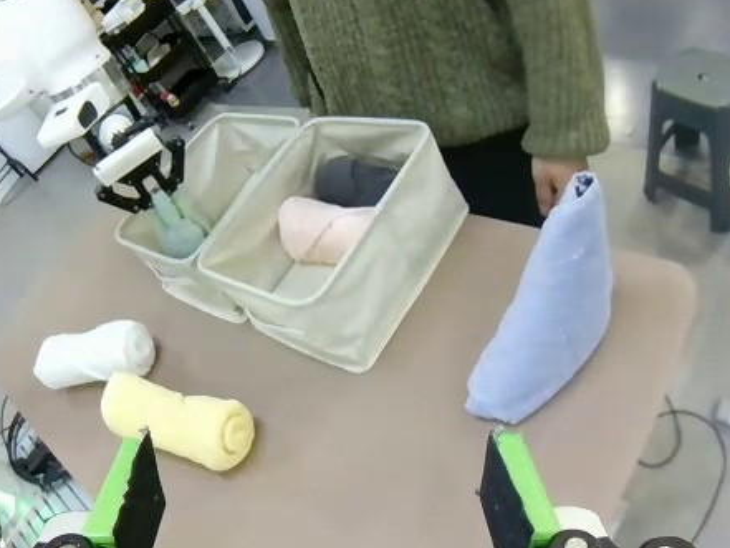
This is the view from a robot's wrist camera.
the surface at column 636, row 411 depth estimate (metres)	0.55
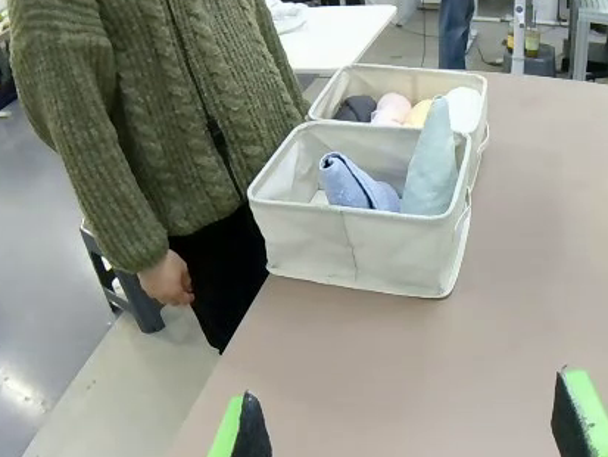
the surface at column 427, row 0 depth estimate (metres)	4.09
